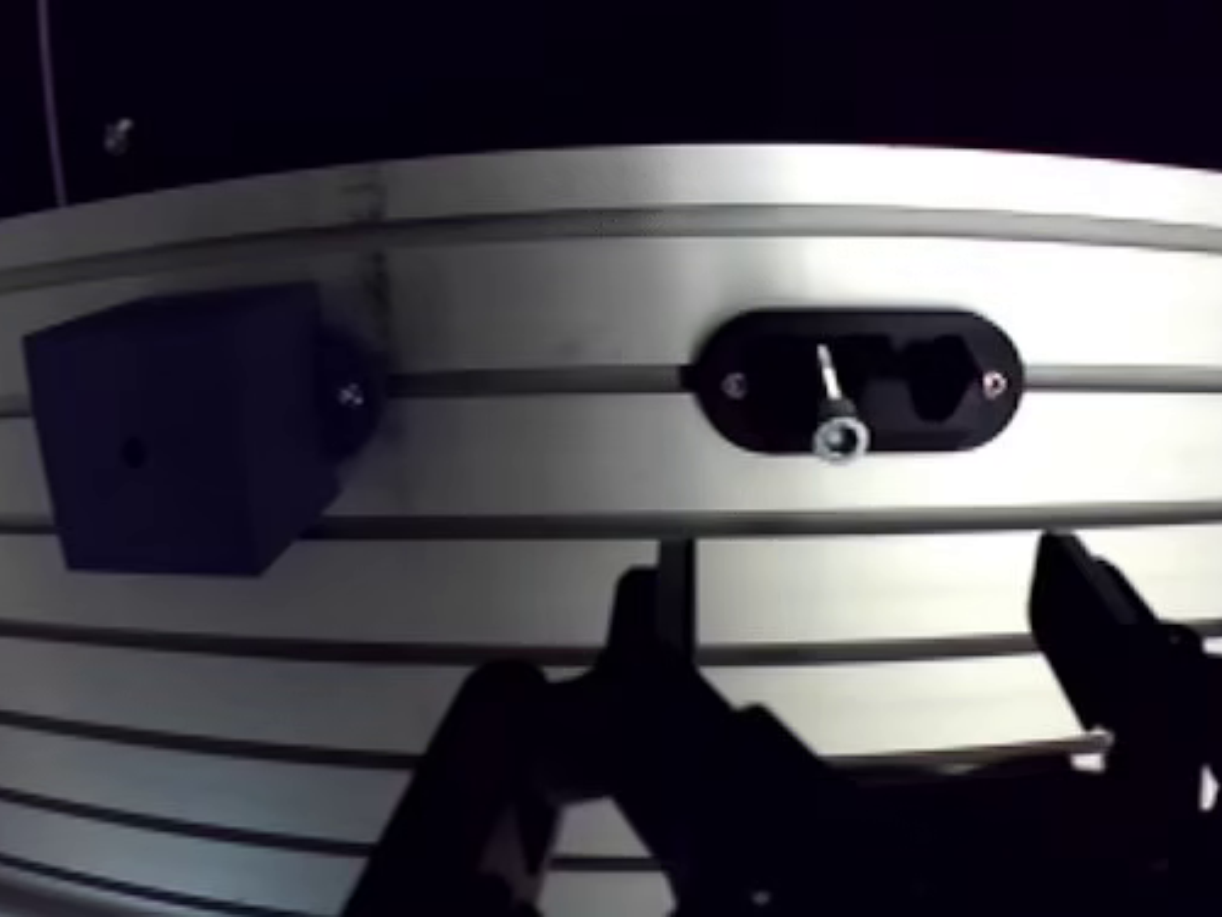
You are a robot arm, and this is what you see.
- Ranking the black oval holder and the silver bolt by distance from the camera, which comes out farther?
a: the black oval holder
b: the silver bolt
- a: the black oval holder
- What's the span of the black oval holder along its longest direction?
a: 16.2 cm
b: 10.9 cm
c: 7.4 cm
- b: 10.9 cm
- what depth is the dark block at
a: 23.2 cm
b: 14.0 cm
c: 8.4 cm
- a: 23.2 cm
